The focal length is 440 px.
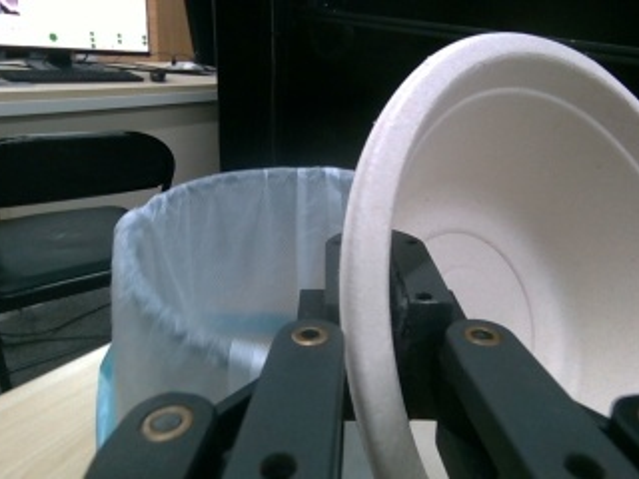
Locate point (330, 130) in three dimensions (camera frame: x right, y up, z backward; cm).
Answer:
(3.3, 32.2, -128.3)

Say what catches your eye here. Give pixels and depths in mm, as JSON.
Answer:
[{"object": "monitor", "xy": [56, 20], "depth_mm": 1554}]

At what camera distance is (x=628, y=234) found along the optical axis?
17.9 cm

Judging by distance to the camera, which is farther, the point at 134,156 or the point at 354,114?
the point at 354,114

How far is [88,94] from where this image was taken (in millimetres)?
1468

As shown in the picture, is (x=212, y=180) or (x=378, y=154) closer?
(x=378, y=154)

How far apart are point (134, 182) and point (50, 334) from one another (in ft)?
2.41

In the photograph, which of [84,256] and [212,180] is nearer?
[212,180]

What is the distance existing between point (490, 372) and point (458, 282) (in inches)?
4.92

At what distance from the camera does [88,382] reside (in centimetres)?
47.3

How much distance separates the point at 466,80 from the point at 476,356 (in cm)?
8.7

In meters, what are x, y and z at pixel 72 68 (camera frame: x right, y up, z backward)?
(-0.925, 0.641, -1.638)

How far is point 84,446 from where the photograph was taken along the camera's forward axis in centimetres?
40.8

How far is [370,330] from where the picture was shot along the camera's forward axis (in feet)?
0.26

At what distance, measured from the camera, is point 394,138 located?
9.0cm

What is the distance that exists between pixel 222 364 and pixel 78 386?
409 mm

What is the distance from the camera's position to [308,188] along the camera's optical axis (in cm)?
33.9

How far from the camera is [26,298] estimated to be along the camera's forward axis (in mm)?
1013
